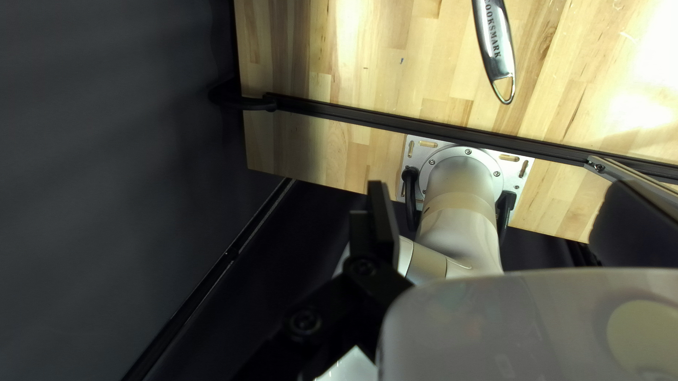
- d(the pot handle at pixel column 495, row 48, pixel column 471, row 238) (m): 0.187
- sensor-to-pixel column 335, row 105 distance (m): 0.589
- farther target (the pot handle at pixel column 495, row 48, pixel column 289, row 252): pixel column 289, row 252
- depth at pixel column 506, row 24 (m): 0.318
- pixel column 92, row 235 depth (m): 0.488
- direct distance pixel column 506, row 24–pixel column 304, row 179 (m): 0.433
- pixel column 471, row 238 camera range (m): 0.396
